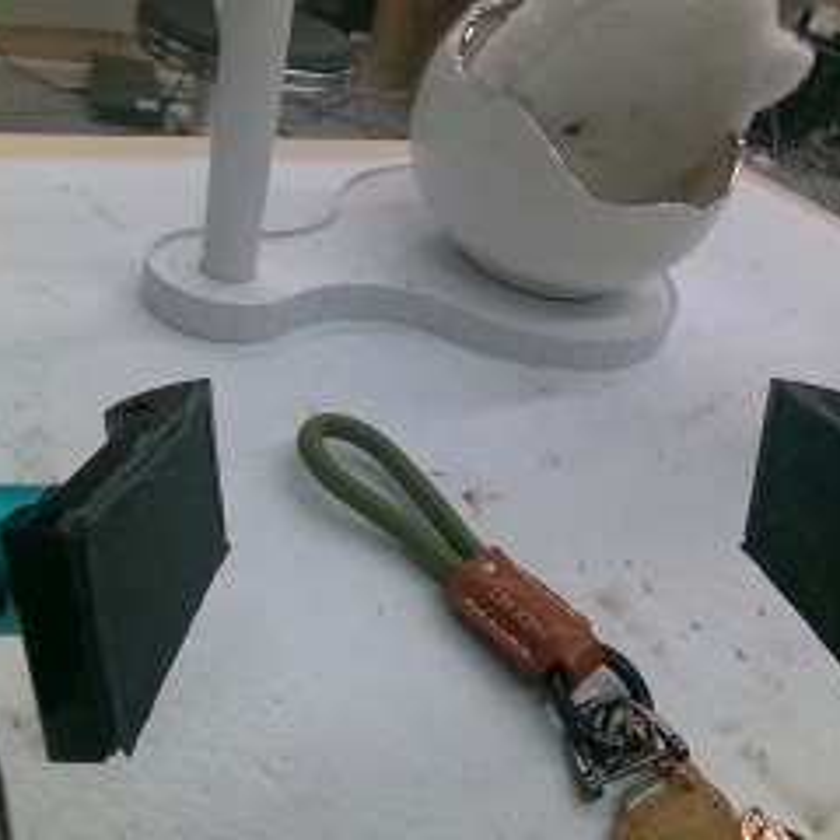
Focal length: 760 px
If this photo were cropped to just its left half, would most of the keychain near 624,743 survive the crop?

no

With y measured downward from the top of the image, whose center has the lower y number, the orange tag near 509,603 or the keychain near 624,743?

the orange tag

